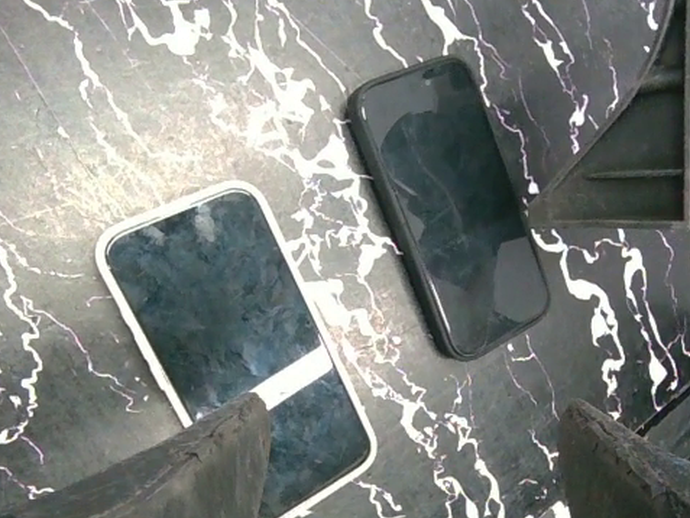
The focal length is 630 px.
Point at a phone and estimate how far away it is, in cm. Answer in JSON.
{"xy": [417, 112], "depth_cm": 32.0}
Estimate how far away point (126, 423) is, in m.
0.269
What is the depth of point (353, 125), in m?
0.308
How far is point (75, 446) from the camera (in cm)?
26.0
